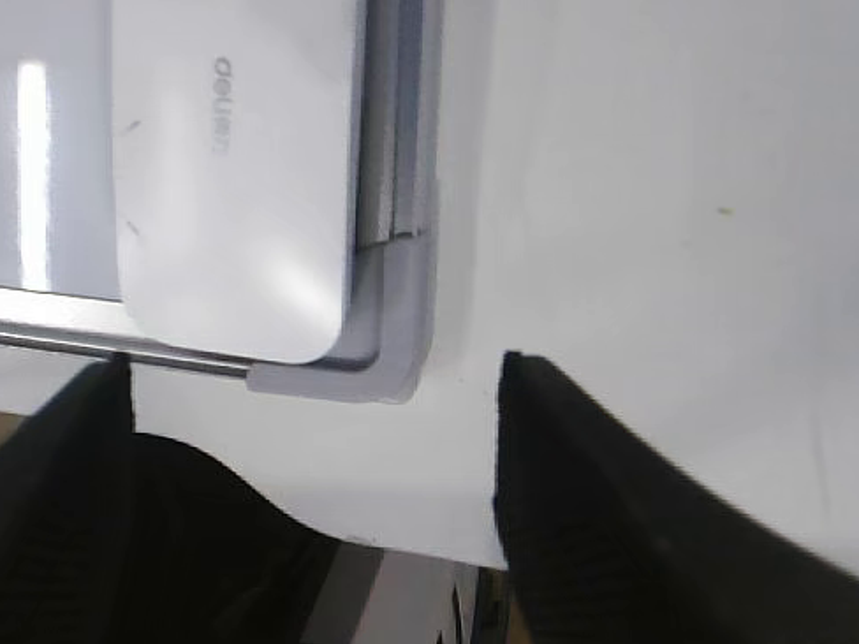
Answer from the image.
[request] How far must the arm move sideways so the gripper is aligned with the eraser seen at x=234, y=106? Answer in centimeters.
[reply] left: 1.6cm
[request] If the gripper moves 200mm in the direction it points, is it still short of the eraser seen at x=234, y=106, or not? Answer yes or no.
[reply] no
